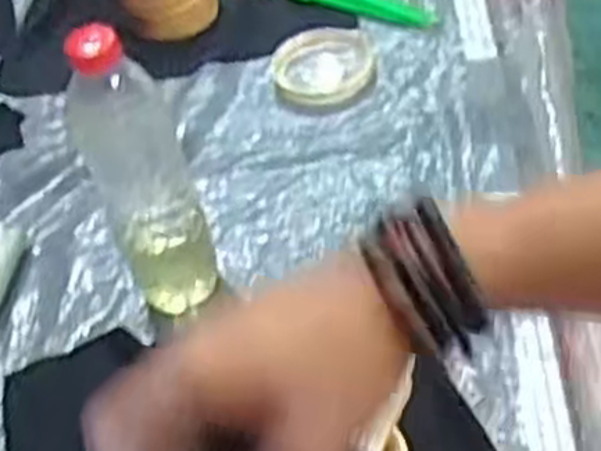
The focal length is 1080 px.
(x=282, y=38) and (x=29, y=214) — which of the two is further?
(x=282, y=38)

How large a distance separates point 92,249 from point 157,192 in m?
0.121

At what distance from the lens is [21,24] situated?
3.782 feet

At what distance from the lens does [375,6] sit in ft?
3.459

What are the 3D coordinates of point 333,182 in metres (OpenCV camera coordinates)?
(0.028, -0.035, 0.889)

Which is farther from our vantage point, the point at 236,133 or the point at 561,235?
the point at 236,133

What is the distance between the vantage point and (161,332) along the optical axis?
2.660 ft

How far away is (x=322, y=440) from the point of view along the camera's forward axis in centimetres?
38.7

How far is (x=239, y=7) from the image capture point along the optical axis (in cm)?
109.8

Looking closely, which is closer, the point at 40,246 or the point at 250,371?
the point at 250,371

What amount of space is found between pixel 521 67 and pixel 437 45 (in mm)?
90

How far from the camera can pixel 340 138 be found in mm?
940

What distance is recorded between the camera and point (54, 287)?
861mm

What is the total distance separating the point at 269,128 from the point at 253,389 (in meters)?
0.586

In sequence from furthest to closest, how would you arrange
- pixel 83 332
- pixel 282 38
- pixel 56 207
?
pixel 282 38
pixel 56 207
pixel 83 332

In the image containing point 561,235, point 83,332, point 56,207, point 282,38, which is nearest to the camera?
point 561,235

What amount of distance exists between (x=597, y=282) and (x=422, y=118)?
1.872ft

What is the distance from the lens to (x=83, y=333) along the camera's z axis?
823mm

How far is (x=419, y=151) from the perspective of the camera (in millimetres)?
896

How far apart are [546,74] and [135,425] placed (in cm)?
56.2

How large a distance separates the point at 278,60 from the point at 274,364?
667 mm

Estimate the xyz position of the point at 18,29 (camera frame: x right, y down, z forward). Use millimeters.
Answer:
(-292, -204, 1151)

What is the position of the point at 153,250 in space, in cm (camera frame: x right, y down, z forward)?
(-10.5, 1.8, 79.2)
